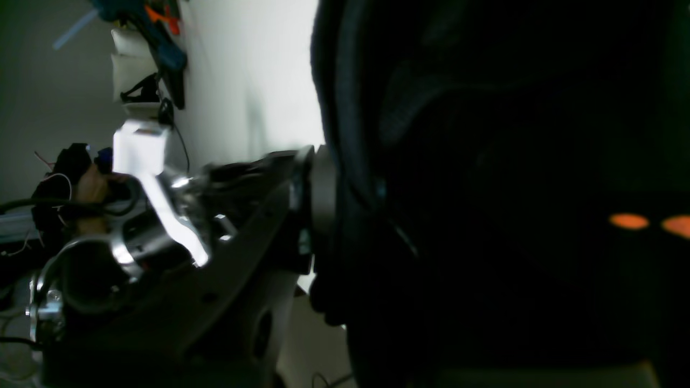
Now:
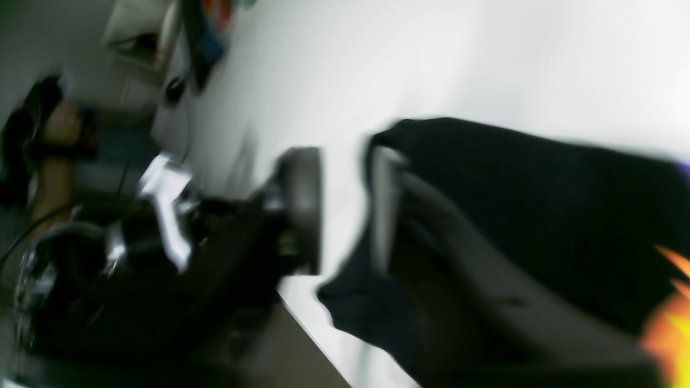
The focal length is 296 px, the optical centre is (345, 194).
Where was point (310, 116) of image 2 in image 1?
[261, 79]
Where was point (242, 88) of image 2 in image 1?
[209, 84]
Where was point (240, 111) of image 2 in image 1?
[213, 107]
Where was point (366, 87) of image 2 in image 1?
[296, 17]
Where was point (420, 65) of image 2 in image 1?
out of view
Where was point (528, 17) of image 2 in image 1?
out of view
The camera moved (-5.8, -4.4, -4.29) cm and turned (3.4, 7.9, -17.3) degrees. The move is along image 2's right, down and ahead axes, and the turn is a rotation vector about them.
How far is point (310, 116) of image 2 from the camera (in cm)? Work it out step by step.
In image 1: (261, 79)
Lens distortion: small
Corrected for the turn = (261, 79) rotated by (-3.4, -7.9, 17.3) degrees = (255, 68)
Disparity in x = 255 - 310 = -55 px
Pixels from centre = 255 - 345 = -90 px
Depth = (focal length × move right - pixels from centre × move ahead) / disparity = (296 × (-5.8) - (-90) × (-4.29)) / (-55) = (-1716.8 - 386.1) / (-55) = -2102.9 / (-55) = 38.2 cm
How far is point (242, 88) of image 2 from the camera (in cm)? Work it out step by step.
In image 1: (209, 84)
Lens distortion: small
Corrected for the turn = (209, 84) rotated by (-3.4, -7.9, 17.3) degrees = (200, 54)
Disparity in x = 200 - 242 = -42 px
Pixels from centre = 200 - 345 = -145 px
Depth = (focal length × move right - pixels from centre × move ahead) / disparity = (296 × (-5.8) - (-145) × (-4.29)) / (-42) = (-1716.8 - 622.05) / (-42) = -2338.85 / (-42) = 55.7 cm
